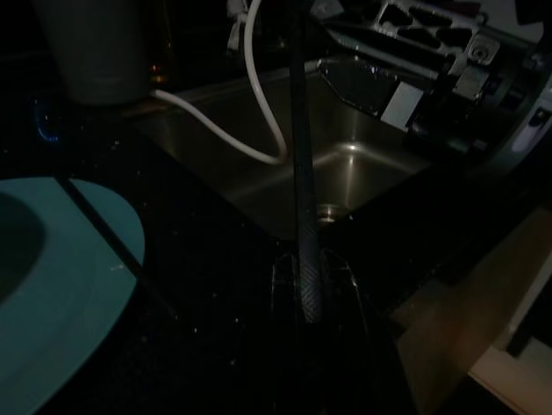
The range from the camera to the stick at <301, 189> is 11 cm.
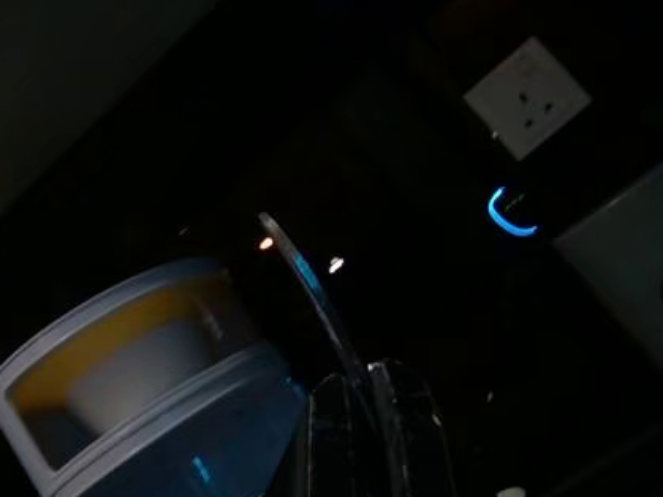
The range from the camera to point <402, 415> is 8 cm.
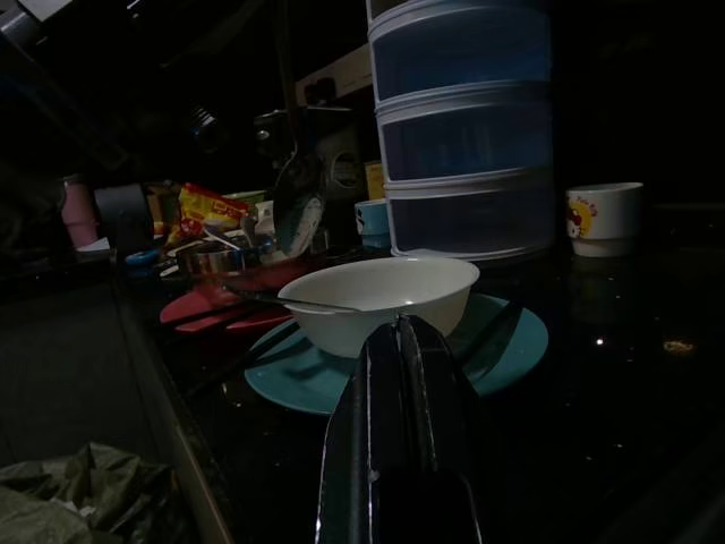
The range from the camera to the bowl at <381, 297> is 42 cm.
